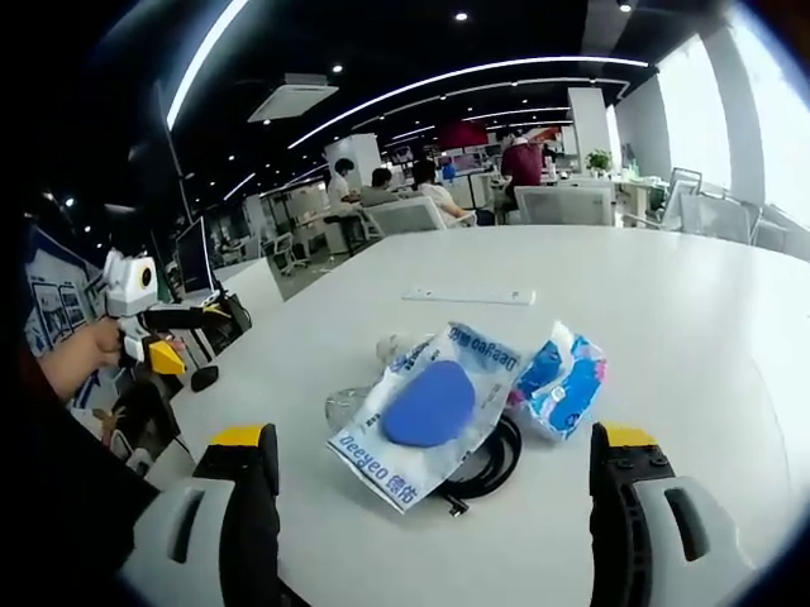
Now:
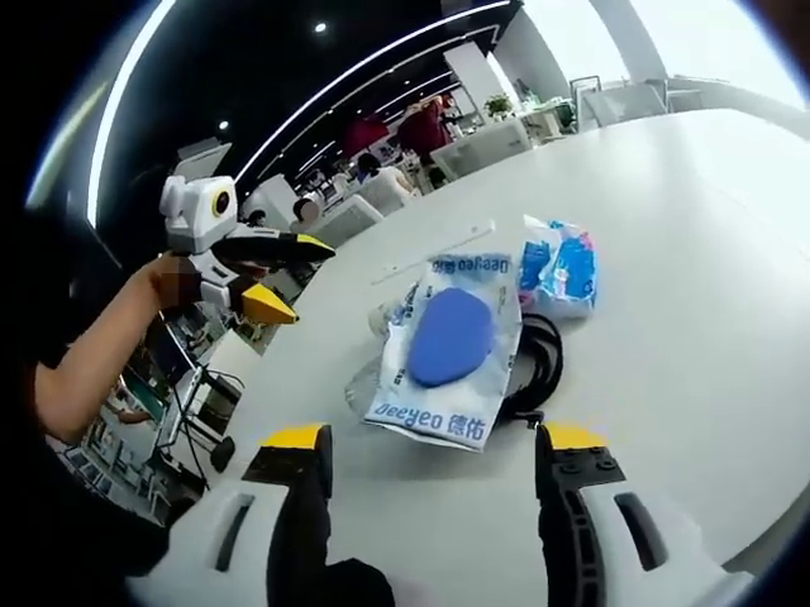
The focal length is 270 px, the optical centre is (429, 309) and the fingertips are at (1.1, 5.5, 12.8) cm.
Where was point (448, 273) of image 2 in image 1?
[460, 345]
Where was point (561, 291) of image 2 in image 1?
[546, 412]
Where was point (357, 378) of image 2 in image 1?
[343, 393]
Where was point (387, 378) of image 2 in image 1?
[363, 416]
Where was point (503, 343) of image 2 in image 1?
[469, 436]
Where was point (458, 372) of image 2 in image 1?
[420, 442]
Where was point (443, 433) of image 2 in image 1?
[382, 485]
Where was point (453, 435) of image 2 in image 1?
[389, 490]
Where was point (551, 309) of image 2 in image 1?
[529, 423]
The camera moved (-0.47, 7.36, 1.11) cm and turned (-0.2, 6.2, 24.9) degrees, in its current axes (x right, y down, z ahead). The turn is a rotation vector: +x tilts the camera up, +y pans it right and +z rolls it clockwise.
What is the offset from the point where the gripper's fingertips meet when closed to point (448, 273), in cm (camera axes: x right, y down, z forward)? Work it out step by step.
In image 1: (460, 345)
Lens distortion: small
Without the rotation = (460, 345) rotated by (0.2, -6.2, -24.9) degrees = (443, 334)
Disparity in y = 334 - 273 = 61 px
Pixels from centre = 334 - 309 = 25 px
Depth = (focal length * move down - pixels from centre * move ahead) / disparity = (270 * 7.36 - 25 * 1.11) / 61 = (1987.2 - 27.75) / 61 = 1959.45 / 61 = 32.1 cm
Right of the camera = (x - centre x) * depth / focal length = (448 - 429) * 32.1 / 270 = 2.3 cm
Down from the camera = (y - centre y) * depth / focal length = (273 - 309) * 32.1 / 270 = -4.3 cm
Offset = (right, down, depth) - fingertips = (2.3, -4.3, 32.1) - (1.1, 5.5, 12.8) = (1.2, -9.8, 19.3) cm
Between the fingers? no
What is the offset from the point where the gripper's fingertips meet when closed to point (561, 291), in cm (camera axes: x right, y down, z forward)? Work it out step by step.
In image 1: (546, 412)
Lens distortion: too large to triangulate
Depth by eye: about 26.5 cm
Right of the camera: about 14.2 cm
Down from the camera: about -1.9 cm
Offset = (right, down, depth) - fingertips = (14.2, -1.9, 26.5) - (1.1, 5.5, 12.8) = (13.1, -7.4, 13.7) cm
Between the fingers? no
